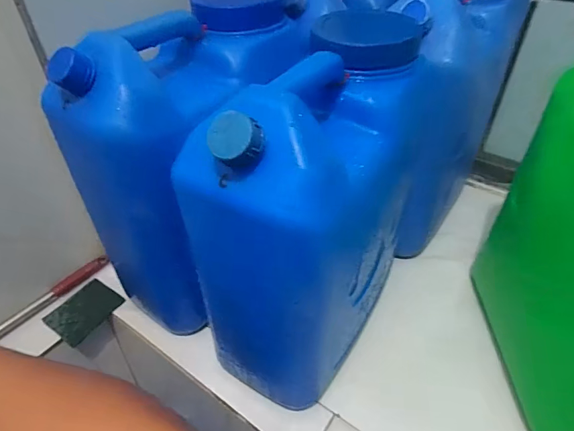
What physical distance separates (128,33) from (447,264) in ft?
2.04

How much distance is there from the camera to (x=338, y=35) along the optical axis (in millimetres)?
415

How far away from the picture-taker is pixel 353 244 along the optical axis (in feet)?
1.37

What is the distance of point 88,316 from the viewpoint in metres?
0.61

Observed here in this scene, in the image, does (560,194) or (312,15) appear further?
(312,15)

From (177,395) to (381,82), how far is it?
69.8 centimetres

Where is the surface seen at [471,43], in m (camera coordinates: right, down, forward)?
(0.252, -0.234, 0.541)

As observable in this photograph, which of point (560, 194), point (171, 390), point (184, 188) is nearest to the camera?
point (184, 188)

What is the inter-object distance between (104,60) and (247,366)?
1.262ft

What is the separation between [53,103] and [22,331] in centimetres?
39.3

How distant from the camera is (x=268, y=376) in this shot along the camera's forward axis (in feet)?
1.64

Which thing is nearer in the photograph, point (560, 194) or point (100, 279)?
point (560, 194)

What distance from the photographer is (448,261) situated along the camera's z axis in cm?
72.1

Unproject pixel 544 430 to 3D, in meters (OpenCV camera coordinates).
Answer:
(0.312, 0.261, 0.480)

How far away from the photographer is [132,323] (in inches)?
25.75

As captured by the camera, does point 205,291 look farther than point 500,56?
No

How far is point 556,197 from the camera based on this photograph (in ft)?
1.42

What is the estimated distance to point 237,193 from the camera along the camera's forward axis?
0.32 metres

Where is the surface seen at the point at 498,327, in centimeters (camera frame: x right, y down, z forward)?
(30.5, 16.1, 57.0)

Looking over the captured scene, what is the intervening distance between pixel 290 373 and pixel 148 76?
0.38 metres

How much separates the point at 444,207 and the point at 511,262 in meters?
0.20

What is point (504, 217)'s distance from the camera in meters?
0.55

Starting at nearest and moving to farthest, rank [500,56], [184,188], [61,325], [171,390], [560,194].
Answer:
[184,188]
[560,194]
[61,325]
[500,56]
[171,390]
